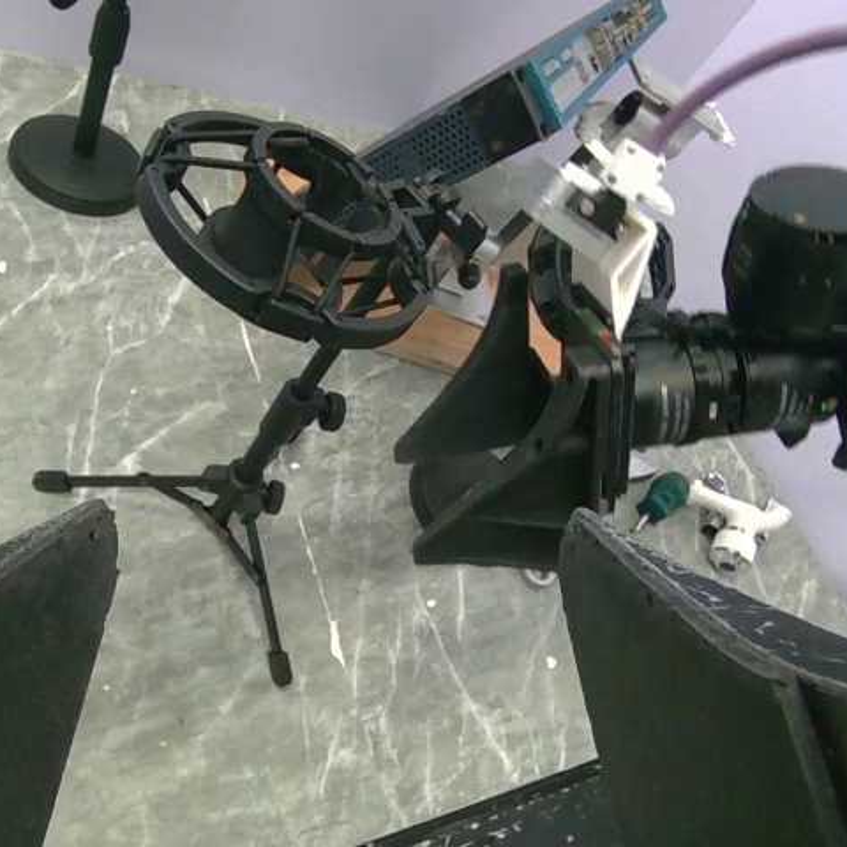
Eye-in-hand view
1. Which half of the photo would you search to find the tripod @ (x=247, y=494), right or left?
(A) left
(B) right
A
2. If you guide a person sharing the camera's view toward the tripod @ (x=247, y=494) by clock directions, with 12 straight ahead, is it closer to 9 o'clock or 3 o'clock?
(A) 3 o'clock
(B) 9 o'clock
B
